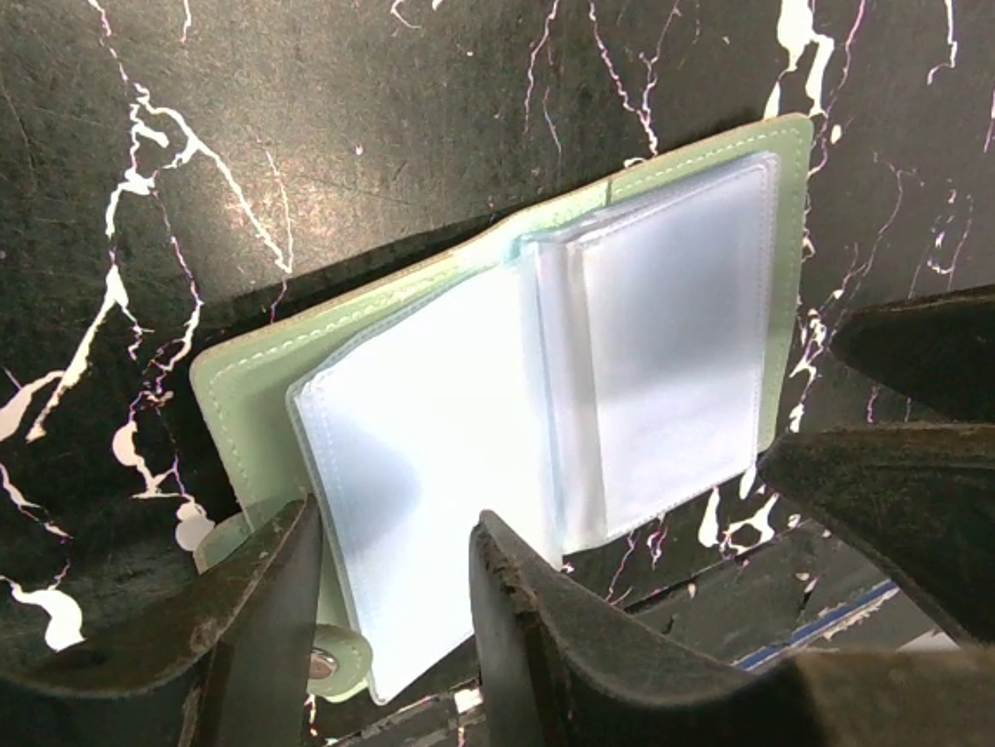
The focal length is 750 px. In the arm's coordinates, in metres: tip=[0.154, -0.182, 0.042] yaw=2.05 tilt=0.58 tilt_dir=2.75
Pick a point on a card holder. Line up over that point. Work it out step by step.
Card holder: at (546, 400)
Spot straight below the gripper: (375, 495)
Gap right in the image ≈ 0.050 m
Gap up in the image ≈ 0.005 m
Image right, in the arm's axes = (cos(yaw), sin(yaw)) = (cos(2.05), sin(2.05)) = (-0.461, 0.887)
Image up, in the arm's axes = (-sin(yaw), cos(yaw)) = (-0.887, -0.461)
Move = gap right × image right + gap up × image up = 0.050 × (-0.461, 0.887) + 0.005 × (-0.887, -0.461) = (-0.027, 0.042) m
New position = tip + move = (0.154, -0.182) + (-0.027, 0.042) = (0.127, -0.140) m
Distance to move = √((-0.027)² + 0.042²) = 0.050 m
Lined up before the move (within 0.02 m)? 0.050 ≥ 0.02, so no
